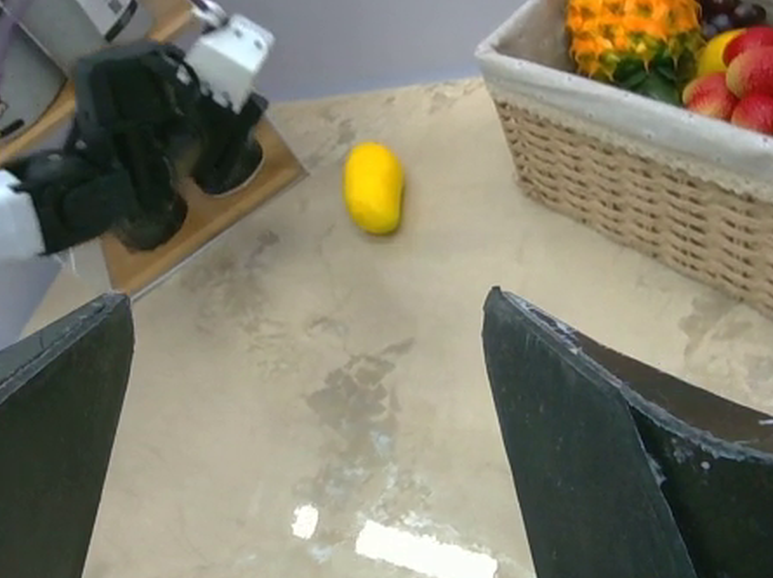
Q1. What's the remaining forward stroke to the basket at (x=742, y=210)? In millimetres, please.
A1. 209 millimetres

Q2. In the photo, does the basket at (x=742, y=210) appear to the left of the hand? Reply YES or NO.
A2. NO

